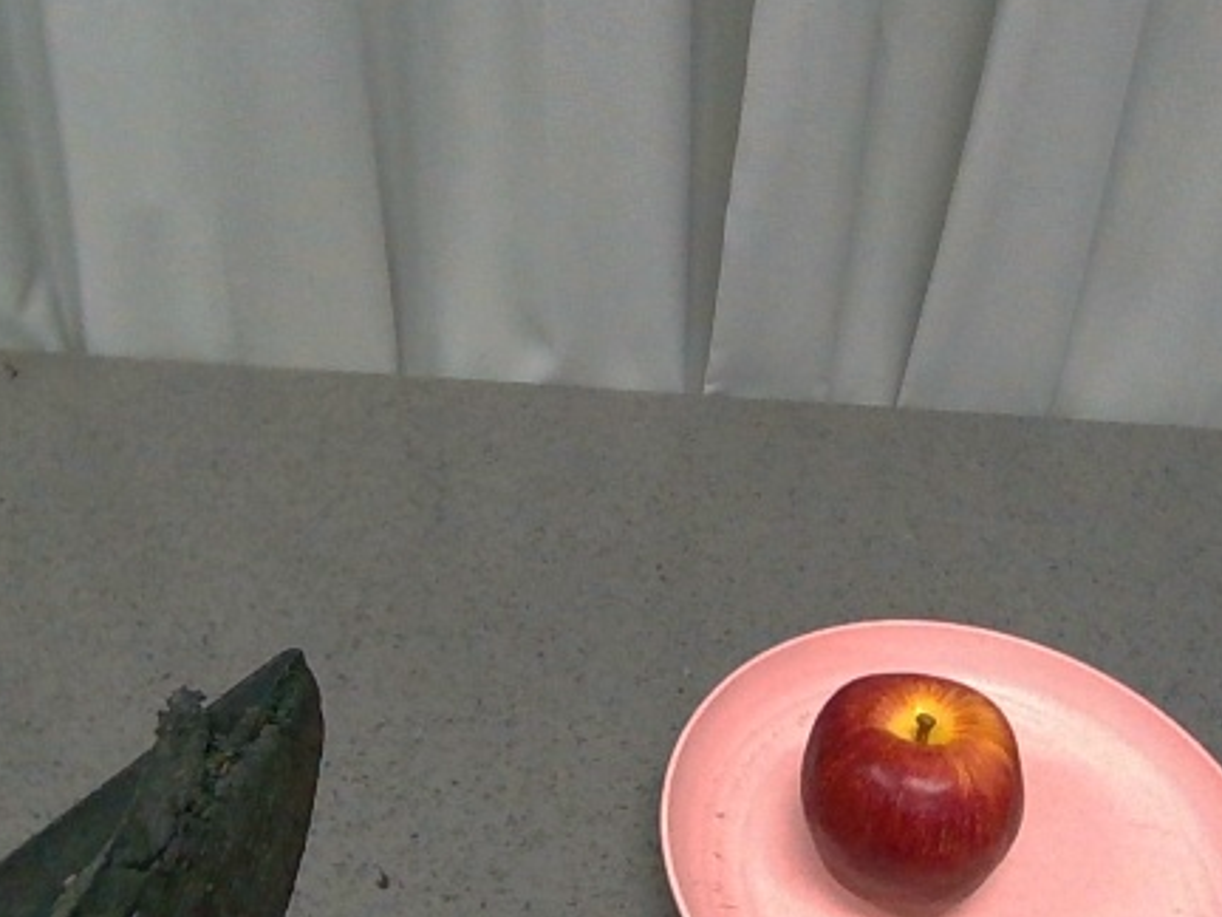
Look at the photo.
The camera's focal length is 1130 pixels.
Q1. gripper aperture needed for the apple?
A1. 7.5 centimetres

Q2. What's the z-distance of the apple from the camera?
A2. 37.5 centimetres

